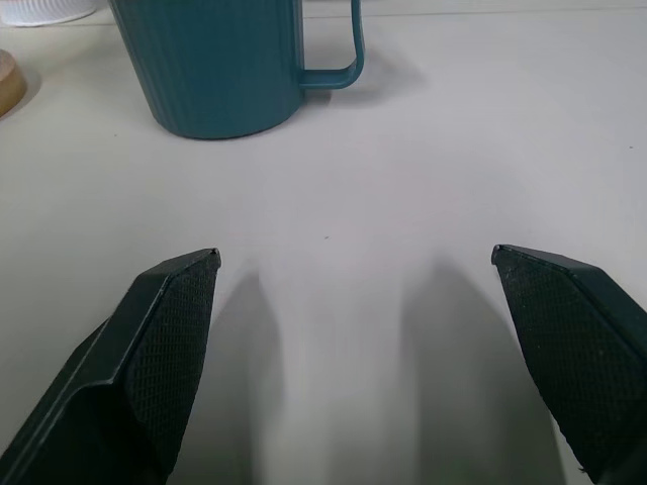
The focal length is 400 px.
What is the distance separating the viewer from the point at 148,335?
63mm

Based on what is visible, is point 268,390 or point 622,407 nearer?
point 622,407

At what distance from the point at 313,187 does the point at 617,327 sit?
0.109 meters

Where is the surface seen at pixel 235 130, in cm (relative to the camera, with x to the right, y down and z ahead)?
(-3.6, -4.8, 17.3)

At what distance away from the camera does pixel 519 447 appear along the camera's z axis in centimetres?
8.5

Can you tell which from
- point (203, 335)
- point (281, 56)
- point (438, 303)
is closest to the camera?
point (203, 335)

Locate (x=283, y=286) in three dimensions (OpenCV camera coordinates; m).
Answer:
(-0.010, 0.013, 0.118)

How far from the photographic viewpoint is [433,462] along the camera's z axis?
0.085 meters

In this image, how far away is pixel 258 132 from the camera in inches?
7.18

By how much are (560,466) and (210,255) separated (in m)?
0.088

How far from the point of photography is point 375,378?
98 millimetres

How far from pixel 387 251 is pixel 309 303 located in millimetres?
32

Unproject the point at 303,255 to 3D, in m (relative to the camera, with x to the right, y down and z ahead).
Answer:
(-0.005, 0.004, 0.128)

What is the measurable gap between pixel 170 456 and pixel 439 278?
0.084 m

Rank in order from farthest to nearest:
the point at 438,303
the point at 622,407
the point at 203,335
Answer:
the point at 438,303 > the point at 203,335 > the point at 622,407

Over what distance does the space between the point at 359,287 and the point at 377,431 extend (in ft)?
0.134

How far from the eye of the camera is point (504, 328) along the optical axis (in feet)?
0.345

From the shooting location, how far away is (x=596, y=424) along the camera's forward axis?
64 millimetres

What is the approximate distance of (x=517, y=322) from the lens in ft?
0.287

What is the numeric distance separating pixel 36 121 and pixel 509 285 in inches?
8.79

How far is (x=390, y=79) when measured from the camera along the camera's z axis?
0.213 metres

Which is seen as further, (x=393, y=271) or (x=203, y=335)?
(x=393, y=271)

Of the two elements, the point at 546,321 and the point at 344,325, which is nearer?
the point at 546,321
